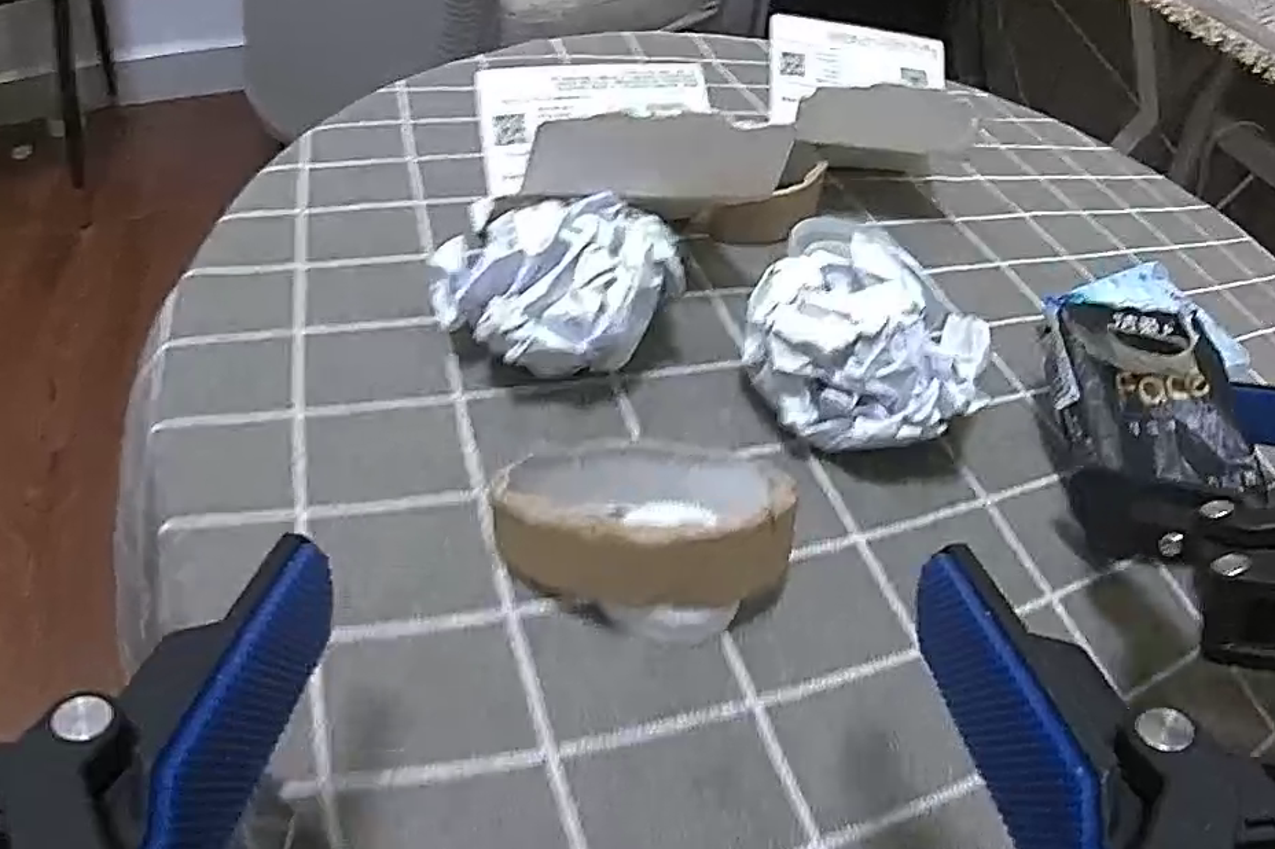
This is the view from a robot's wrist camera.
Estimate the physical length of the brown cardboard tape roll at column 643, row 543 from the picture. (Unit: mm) 58 mm
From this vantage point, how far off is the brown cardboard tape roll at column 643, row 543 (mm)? 150 mm
